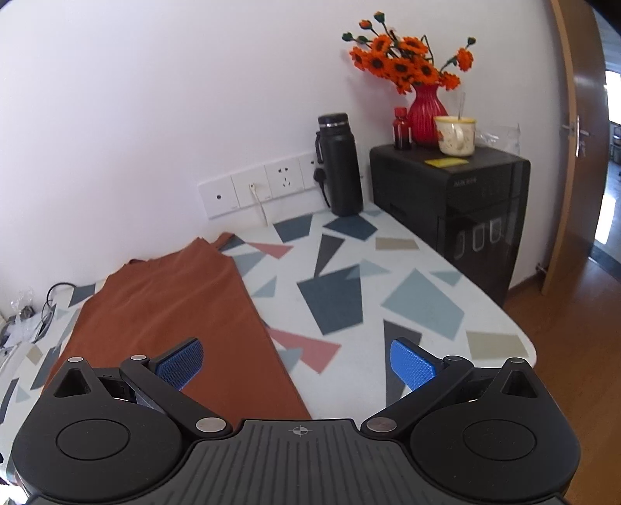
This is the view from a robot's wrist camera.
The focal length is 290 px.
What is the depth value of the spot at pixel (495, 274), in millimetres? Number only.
644
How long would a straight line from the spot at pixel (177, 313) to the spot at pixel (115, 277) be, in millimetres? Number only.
303
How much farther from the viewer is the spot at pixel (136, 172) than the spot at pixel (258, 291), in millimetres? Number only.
87
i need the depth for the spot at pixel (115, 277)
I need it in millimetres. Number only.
650
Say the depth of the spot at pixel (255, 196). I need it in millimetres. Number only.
712
